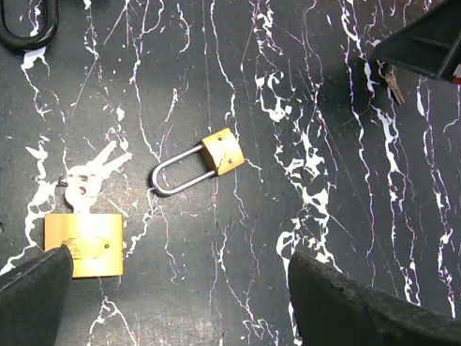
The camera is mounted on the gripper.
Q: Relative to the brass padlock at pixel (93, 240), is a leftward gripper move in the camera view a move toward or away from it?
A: toward
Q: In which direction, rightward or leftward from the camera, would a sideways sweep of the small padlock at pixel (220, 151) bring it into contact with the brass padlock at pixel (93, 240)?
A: leftward
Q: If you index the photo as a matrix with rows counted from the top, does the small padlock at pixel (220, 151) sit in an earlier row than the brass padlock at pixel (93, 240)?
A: yes
